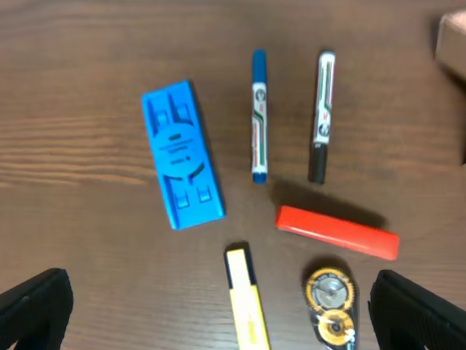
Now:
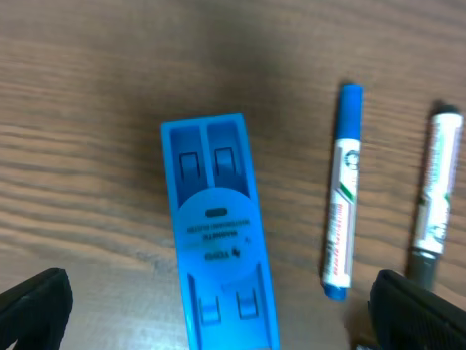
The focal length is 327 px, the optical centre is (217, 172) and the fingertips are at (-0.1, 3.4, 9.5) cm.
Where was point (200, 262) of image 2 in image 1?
[168, 166]
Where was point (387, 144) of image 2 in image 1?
[292, 85]
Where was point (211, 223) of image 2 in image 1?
[172, 143]
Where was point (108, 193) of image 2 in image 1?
[119, 144]
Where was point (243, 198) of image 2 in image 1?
[189, 127]
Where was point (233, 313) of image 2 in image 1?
[195, 199]
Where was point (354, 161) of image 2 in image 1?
[261, 96]
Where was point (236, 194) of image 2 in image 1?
[185, 125]
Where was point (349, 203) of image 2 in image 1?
[260, 121]
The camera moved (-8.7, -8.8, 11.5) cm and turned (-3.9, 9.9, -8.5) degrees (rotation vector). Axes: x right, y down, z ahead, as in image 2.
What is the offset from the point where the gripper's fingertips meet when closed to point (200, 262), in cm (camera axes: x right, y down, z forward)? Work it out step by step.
Same point in image 1: (168, 166)
Lens distortion: small
With the camera's turn undone = (168, 166) rotated by (3.9, -9.9, 8.5) degrees = (111, 131)
Disparity in y = 131 − 262 = -131 px
Pixels from centre = 131 − 172 = -41 px
Depth = (focal length × move down − pixels from centre × move ahead) ÷ disparity = (327 × (-8.8) − (-41) × 11.5) ÷ (-131) = (-2877.6 − (-471.5)) ÷ (-131) = -2406.1 ÷ (-131) = 18.4 cm
Right of the camera = (x − centre x) × depth ÷ focal length = (200 − 217) × 18.4 ÷ 327 = -1.0 cm
Down from the camera = (y − centre y) × depth ÷ focal length = (262 − 172) × 18.4 ÷ 327 = 5.1 cm
From the fingertips = (right, down, depth) − fingertips = (-1.0, 5.1, 18.4) − (-0.1, 3.4, 9.5) = (-0.9, 1.7, 8.9) cm
Would the fingertips close on that exact spot? no
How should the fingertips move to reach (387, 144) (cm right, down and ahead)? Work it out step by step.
Same point in image 1: (292, 85)
Lens distortion: small
With the camera's turn undone = (292, 85) rotated by (3.9, -9.9, 8.5) degrees = (249, 71)
Disparity in x = 249 − 387 = -138 px
Pixels from centre = 249 − 217 = 32 px
Depth = (focal length × move right − pixels from centre × move ahead) ÷ disparity = (327 × (-8.7) − 32 × 11.5) ÷ (-138) = (-2844.9 − 368) ÷ (-138) = -3212.9 ÷ (-138) = 23.3 cm
Right of the camera = (x − centre x) × depth ÷ focal length = (387 − 217) × 23.3 ÷ 327 = 12.1 cm
Down from the camera = (y − centre y) × depth ÷ focal length = (144 − 172) × 23.3 ÷ 327 = -2.0 cm
From the fingertips = (right, down, depth) − fingertips = (12.1, -2.0, 23.3) − (-0.1, 3.4, 9.5) = (12.2, -5.4, 13.8) cm
Would the fingertips close on that exact spot? no
